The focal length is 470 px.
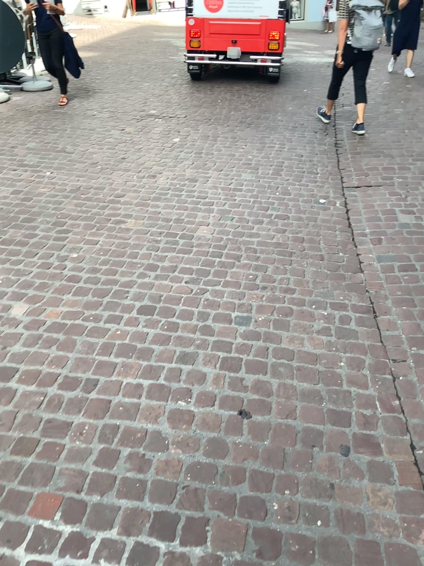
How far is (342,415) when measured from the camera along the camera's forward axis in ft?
5.93

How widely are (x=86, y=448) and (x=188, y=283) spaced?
3.69ft

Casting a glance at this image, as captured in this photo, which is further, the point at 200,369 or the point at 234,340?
the point at 234,340

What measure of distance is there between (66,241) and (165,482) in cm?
185

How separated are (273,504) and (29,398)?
3.43 ft

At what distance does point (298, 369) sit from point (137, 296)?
0.94 m

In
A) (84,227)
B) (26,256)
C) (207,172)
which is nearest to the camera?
(26,256)

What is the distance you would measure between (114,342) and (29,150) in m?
3.03

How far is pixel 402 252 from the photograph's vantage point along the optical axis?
288cm

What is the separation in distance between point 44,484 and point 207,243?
69.2 inches

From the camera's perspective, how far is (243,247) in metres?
2.93

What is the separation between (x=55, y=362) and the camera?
206cm

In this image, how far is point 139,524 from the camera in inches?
57.3

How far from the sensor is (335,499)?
1526mm

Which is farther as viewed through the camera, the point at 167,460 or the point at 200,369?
the point at 200,369

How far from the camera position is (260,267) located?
273 cm

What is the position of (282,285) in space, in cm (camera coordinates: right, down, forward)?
(39, 5, 257)

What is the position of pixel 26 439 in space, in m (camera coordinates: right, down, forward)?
(-0.68, 0.60, 1.72)

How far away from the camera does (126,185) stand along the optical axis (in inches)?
147

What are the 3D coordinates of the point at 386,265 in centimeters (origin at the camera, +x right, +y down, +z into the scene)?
(103, -7, 275)

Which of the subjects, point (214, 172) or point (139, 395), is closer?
point (139, 395)

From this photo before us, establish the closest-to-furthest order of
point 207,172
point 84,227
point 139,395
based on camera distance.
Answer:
point 139,395 → point 84,227 → point 207,172

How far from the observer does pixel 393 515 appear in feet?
4.87
